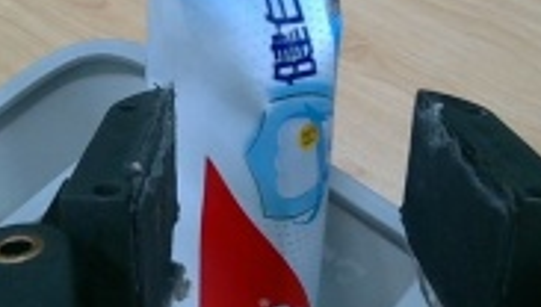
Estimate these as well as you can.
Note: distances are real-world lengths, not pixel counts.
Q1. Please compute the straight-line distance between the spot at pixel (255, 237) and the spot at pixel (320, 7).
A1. 4.8 cm

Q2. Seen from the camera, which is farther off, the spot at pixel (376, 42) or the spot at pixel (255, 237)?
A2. the spot at pixel (376, 42)

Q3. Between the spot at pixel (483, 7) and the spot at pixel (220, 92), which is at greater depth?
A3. the spot at pixel (483, 7)

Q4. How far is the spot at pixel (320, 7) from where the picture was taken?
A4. 12.4 cm

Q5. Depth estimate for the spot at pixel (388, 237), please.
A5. 14.1 cm

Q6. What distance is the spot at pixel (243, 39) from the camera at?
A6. 11.6 cm

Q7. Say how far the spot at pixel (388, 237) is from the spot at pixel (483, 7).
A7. 23.9 cm

